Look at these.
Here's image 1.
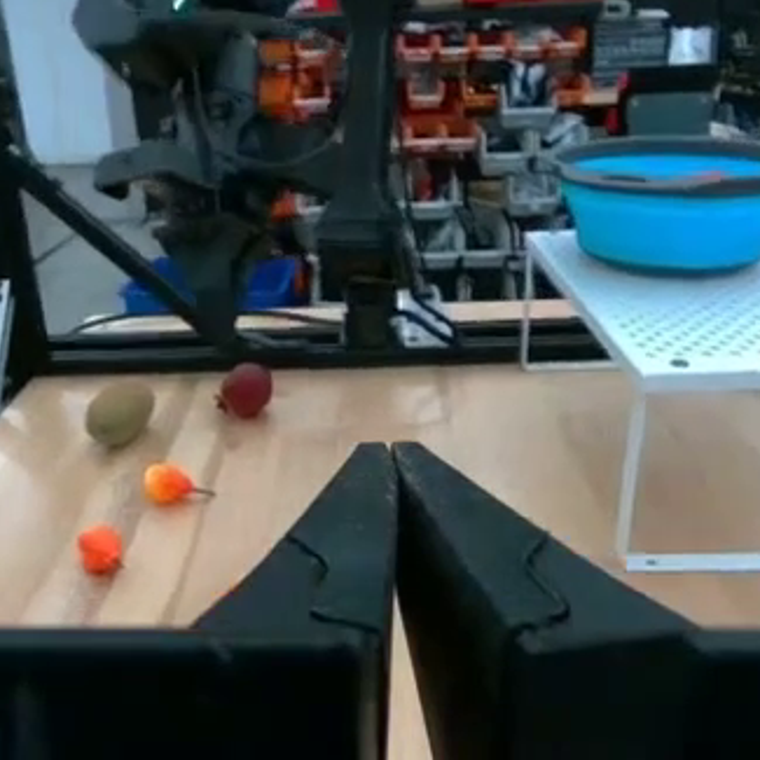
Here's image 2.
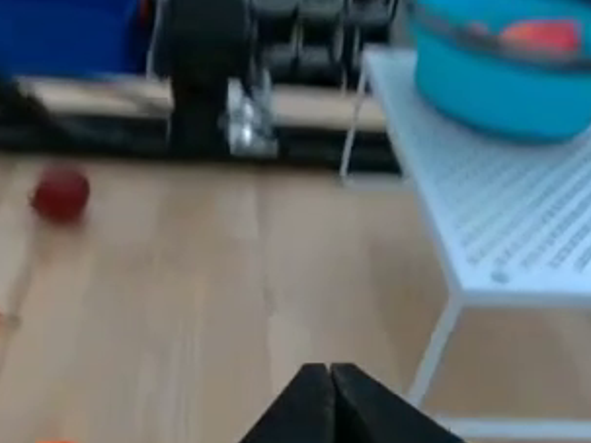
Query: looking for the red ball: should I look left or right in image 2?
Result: Left
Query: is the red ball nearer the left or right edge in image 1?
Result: Left
